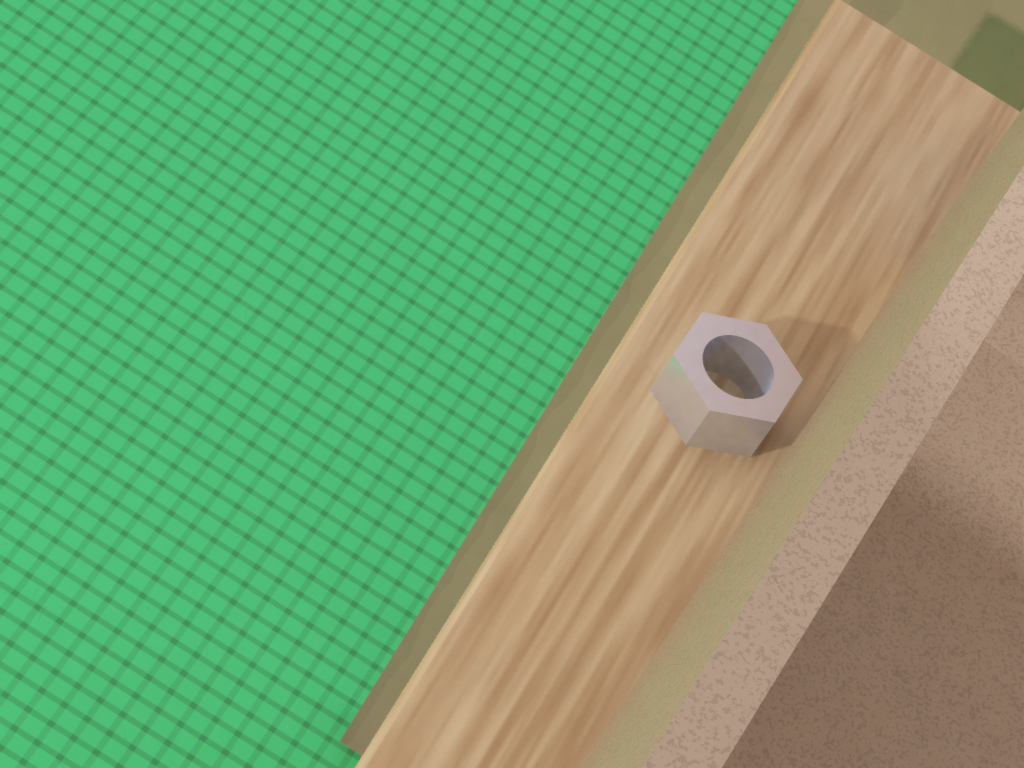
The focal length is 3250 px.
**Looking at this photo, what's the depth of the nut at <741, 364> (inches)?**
The nut at <741, 364> sits about 34.2 inches away.

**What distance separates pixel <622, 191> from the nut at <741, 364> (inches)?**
roughly 34.6 inches

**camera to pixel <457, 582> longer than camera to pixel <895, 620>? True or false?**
true

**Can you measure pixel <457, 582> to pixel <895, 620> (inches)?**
roughly 21.4 inches

